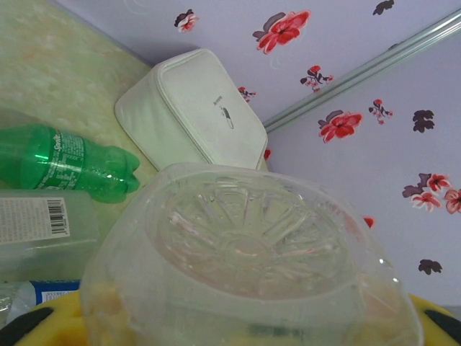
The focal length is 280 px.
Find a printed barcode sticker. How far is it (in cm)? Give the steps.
Position in the image: (29, 219)
Edge pixels: (34, 197), (34, 240)
Size in the image = 240 − 197 = 43 px
Physical size ≈ 3.2 cm
Distance from the camera = focal length × physical size ÷ size in the image = 280 × 3.2 ÷ 43 = 20.8 cm
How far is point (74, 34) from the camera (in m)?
0.399
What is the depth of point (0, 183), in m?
0.234
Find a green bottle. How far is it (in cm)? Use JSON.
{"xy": [42, 156], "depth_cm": 22.9}
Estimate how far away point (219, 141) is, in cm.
42.0
